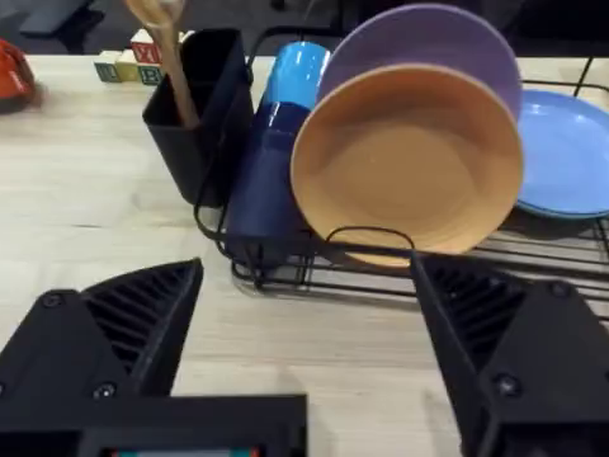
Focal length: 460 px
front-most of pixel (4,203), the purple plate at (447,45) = the purple plate at (447,45)
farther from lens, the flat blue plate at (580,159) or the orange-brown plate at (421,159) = the flat blue plate
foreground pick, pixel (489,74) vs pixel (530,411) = pixel (530,411)
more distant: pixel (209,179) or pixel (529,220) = pixel (529,220)
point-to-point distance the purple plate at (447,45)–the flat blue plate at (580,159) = 20.1 centimeters
